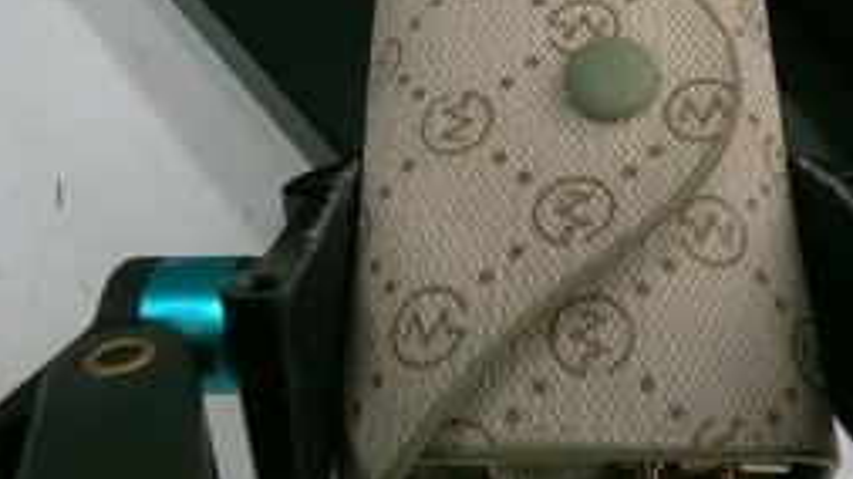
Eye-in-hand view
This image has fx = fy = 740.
After rotating the image 180 degrees, would the beige monogrammed pouch be shown higher than the round green snap?
1: yes 2: no
Answer:
1
Swinging the camera right or left would put the round green snap closer to the centre of view. Which is it?
1: right 2: left
Answer:
1
